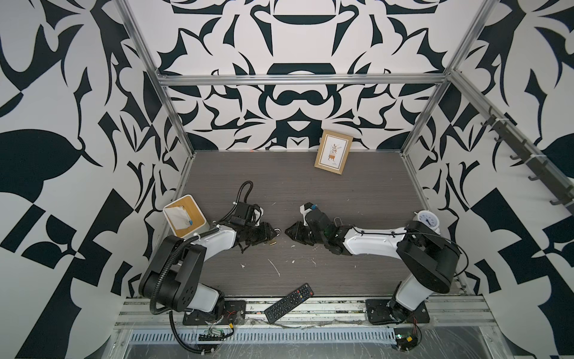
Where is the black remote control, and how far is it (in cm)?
(277, 311), 74.0 cm
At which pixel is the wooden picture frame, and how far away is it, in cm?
(332, 148), 111.8 cm
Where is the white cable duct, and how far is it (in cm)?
(233, 335), 71.4 cm
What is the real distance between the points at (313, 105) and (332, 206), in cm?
48.8
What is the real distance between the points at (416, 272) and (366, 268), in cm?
40.0
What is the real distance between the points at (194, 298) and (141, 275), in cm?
47.9
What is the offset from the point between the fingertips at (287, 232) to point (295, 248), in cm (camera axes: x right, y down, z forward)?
3.3, 7.0, 2.4
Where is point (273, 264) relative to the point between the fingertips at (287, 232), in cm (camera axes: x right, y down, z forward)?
-5.2, 12.2, -1.3
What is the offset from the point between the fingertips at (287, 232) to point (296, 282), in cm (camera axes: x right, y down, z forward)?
3.3, 17.0, -5.4
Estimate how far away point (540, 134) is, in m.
0.61
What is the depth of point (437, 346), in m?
0.70
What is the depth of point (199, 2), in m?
0.75
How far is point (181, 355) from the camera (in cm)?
68.6
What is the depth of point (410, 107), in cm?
108.2
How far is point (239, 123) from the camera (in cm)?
115.0
